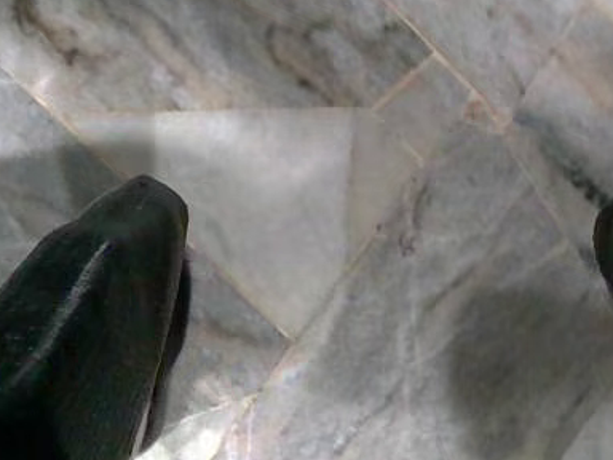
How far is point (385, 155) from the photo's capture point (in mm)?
666

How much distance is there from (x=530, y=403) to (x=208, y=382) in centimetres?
35.1

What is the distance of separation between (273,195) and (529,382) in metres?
0.349

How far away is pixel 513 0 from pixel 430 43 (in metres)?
0.109

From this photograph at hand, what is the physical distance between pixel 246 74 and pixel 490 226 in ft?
0.998

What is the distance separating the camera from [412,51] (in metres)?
0.662

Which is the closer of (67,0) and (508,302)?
(67,0)

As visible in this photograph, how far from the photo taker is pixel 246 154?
64.5 cm

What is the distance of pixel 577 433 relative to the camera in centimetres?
72.8

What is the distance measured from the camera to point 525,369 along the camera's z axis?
28.00 inches

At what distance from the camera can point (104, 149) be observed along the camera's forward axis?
62.6 centimetres

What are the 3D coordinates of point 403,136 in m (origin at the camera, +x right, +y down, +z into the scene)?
(0.102, -0.098, 0.667)

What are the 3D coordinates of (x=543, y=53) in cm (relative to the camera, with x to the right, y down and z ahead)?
(26.2, -19.4, 68.6)

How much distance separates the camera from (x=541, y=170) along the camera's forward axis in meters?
0.694

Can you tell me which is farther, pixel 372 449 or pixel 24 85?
pixel 372 449

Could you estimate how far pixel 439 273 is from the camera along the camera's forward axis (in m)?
0.685

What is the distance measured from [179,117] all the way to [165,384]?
26.1cm

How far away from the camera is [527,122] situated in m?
0.688

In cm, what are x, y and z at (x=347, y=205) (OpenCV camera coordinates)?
(4.3, -2.6, 66.4)

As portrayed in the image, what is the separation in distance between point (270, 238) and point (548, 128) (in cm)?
32.7
